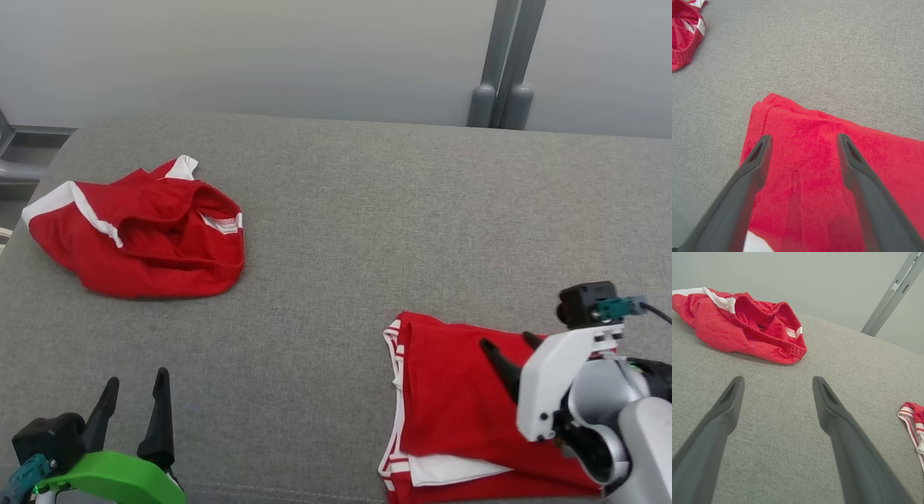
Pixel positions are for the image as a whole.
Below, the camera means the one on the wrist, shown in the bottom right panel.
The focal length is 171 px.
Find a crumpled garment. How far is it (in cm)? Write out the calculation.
Location: (745, 329)
Opposite edges: (731, 352), (744, 292)
Size in pixels = √((744 - 731)² + (352 - 292)²) = 61 px
Physical size ≈ 9.5 cm
Distance = focal length × physical size / size in pixels = 171 × 9.5 / 61 = 26.6 cm
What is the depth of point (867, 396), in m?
0.278
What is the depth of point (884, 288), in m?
0.672
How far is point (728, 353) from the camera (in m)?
0.275
